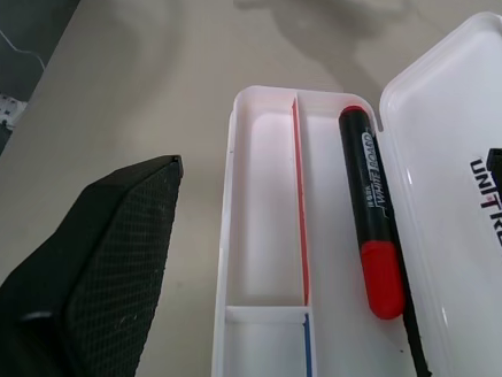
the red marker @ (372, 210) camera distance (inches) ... 9
